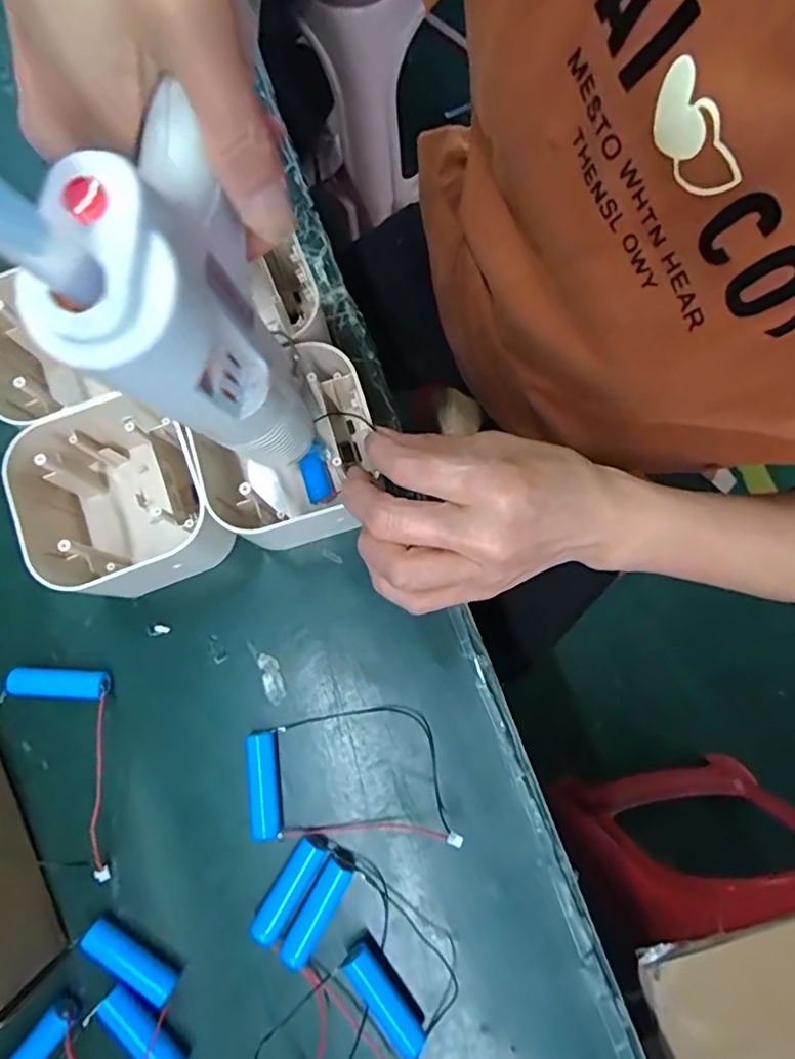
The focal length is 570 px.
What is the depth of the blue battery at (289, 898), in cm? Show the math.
Opposite edges: (319, 839), (257, 943)
Actual size: about 6.1 cm
Size in pixels = sqrt((319 - 257)^2 + (943 - 839)^2) = 121 px
Depth = focal length * actual size / size in pixels = 570 * 6.1 / 121 = 28.7 cm
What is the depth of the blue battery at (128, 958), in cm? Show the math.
Opposite edges: (88, 930), (172, 994)
Actual size: about 5.2 cm
Size in pixels = sqrt((172 - 88)^2 + (994 - 930)^2) = 106 px
Depth = focal length * actual size / size in pixels = 570 * 5.2 / 106 = 28.0 cm
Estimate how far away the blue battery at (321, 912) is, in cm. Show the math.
Opposite edges: (344, 862), (287, 967)
Actual size: about 5.9 cm
Size in pixels = sqrt((344 - 287)^2 + (967 - 862)^2) = 119 px
Depth = focal length * actual size / size in pixels = 570 * 5.9 / 119 = 28.3 cm
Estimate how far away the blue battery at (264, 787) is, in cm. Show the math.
Opposite edges: (260, 732), (267, 841)
Actual size: about 5.7 cm
Size in pixels = sqrt((267 - 260)^2 + (841 - 732)^2) = 109 px
Depth = focal length * actual size / size in pixels = 570 * 5.7 / 109 = 29.8 cm
